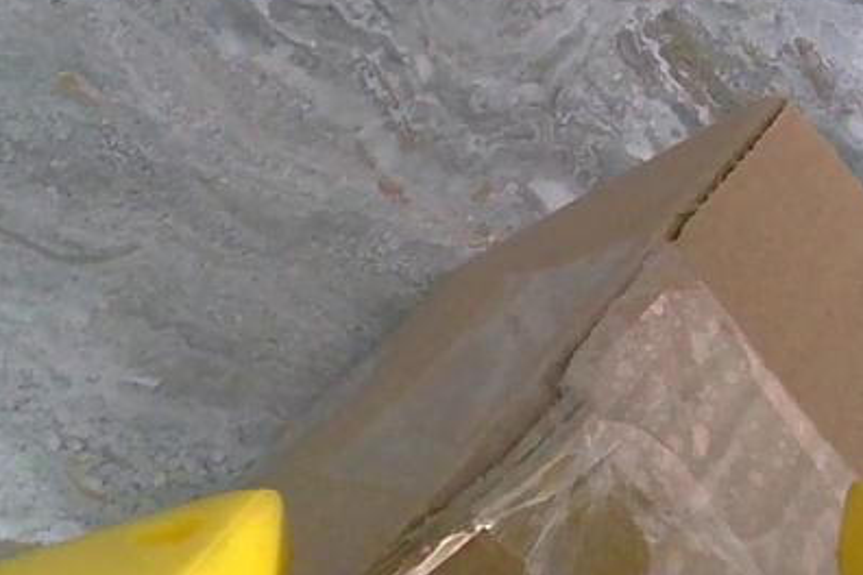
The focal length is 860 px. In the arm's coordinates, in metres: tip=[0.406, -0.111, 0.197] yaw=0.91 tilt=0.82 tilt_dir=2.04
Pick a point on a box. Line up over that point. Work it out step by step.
Box: at (554, 565)
Going straight down, the gripper lands at: (513, 525)
Gap right in the picture ≈ 0.006 m
Gap up in the picture ≈ -0.005 m
Picture right, in the arm's axes = (cos(yaw), sin(yaw)) = (cos(0.91), sin(0.91)) = (0.614, 0.790)
Picture up, in the arm's axes = (-sin(yaw), cos(yaw)) = (-0.790, 0.614)
Move = gap right · picture right + gap up · picture up = 0.006 · (0.614, 0.790) + (-0.005) · (-0.790, 0.614) = (0.008, 0.002) m
Goal = tip + move = (0.406, -0.111) + (0.008, 0.002) = (0.414, -0.109) m
Distance to move = √(0.008² + 0.002²) = 0.008 m
Lined up before moving (within 0.02 m)? 0.008 < 0.02, so yes
